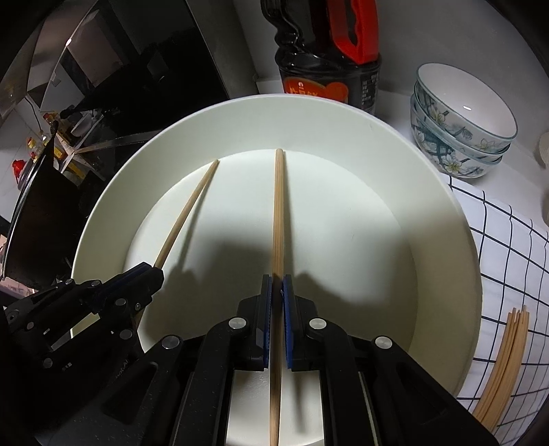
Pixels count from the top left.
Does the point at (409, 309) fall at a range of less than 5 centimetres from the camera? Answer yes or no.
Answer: No
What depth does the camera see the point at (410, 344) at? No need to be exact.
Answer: ~10 centimetres
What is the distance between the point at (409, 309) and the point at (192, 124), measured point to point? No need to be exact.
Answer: ~23 centimetres
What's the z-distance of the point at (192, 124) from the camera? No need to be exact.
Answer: ~16 centimetres
